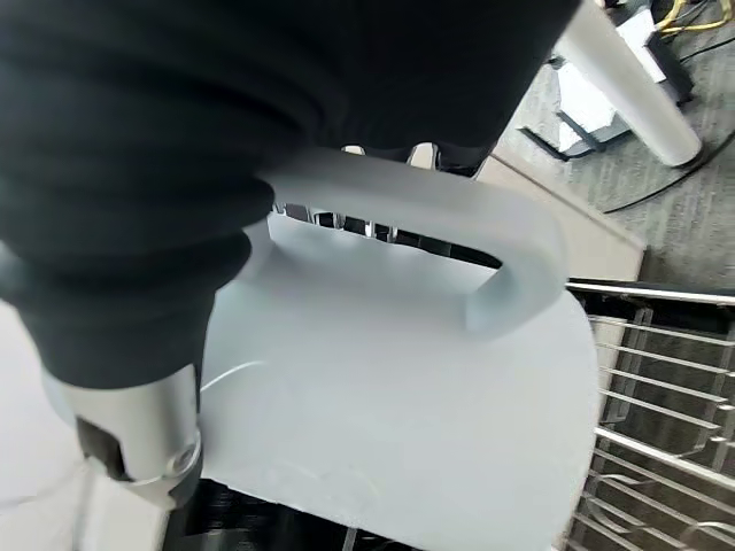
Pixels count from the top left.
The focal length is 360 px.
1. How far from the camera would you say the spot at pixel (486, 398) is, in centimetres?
It's 10.0 centimetres away.
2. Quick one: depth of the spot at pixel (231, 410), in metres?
Its depth is about 0.101 metres.
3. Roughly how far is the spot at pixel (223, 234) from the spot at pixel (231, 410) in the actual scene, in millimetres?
Roughly 62 millimetres.
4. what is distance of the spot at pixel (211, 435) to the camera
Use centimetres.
Depth: 10.3 centimetres.
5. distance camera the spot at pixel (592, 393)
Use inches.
Roughly 4.0 inches from the viewpoint.
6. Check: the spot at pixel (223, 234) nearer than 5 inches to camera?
Yes.
